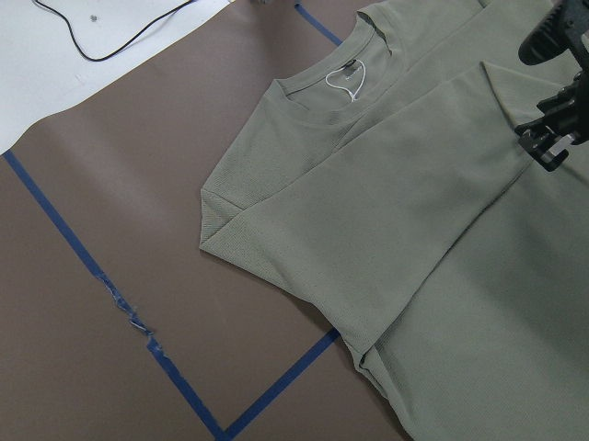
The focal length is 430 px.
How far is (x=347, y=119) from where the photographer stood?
50.5 cm

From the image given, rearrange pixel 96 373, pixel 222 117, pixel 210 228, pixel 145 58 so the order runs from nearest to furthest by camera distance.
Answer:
pixel 96 373, pixel 210 228, pixel 222 117, pixel 145 58

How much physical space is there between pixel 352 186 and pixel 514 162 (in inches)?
7.31

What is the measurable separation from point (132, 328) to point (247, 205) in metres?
0.167

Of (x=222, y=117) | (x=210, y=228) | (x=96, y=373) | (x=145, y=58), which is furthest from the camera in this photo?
(x=145, y=58)

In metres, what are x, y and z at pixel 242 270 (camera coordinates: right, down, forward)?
(-0.053, 0.049, 0.436)

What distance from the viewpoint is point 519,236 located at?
44.9cm

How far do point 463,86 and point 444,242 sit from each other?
0.205m

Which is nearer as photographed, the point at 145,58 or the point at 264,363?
the point at 264,363

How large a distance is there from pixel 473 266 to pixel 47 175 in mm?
470

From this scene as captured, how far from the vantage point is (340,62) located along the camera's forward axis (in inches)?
21.15

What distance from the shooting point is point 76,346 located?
1.335 feet

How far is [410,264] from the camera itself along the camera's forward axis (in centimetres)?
43.4

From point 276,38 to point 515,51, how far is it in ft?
0.999

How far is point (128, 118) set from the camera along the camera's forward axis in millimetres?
505

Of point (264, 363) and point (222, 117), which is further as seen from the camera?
point (222, 117)

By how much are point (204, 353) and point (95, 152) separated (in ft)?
0.861

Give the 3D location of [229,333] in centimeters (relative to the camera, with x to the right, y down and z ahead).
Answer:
(-6.3, 10.6, 41.2)

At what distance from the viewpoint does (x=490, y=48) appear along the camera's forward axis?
1.781ft

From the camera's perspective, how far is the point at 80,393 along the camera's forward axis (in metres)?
0.391

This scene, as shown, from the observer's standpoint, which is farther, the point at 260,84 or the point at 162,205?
the point at 260,84

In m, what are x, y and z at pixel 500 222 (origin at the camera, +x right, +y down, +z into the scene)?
(0.218, 0.000, 0.455)

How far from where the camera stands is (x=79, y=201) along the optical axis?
46.4 centimetres
